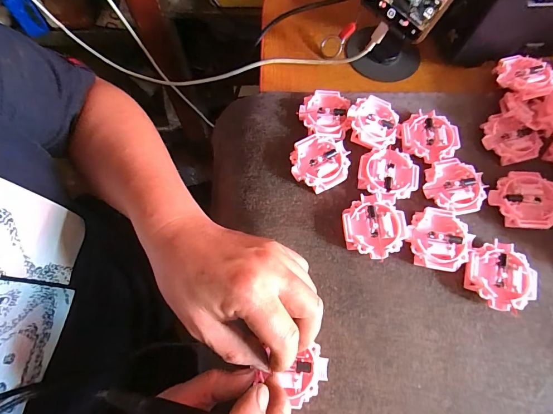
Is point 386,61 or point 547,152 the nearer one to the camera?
point 547,152

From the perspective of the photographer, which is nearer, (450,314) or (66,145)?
(450,314)

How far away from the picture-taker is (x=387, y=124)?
12.08 inches

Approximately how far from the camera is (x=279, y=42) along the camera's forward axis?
0.370 meters

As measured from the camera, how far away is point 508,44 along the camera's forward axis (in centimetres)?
34.0

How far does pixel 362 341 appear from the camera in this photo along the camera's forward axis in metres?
0.252

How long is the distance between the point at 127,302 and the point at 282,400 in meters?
0.287

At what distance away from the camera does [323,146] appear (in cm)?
29.9

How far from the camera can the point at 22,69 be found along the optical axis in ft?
0.812

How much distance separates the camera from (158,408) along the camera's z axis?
0.633 feet

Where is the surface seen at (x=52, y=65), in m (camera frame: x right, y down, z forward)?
(-0.191, -0.121, 0.273)

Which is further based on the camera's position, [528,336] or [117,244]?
[117,244]

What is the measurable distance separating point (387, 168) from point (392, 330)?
0.139 metres

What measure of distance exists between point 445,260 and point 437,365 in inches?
3.22

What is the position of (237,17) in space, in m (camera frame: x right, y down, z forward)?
(-0.057, -0.280, 0.471)

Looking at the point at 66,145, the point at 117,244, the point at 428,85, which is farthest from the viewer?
the point at 117,244

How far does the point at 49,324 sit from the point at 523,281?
397mm

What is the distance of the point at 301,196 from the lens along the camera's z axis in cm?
29.3

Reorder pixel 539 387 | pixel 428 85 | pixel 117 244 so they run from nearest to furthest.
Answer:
pixel 539 387
pixel 428 85
pixel 117 244

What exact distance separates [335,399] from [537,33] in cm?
40.7

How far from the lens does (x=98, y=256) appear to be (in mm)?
395

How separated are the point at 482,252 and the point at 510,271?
2.4cm

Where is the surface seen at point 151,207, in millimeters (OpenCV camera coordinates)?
(-93, 1, 238)
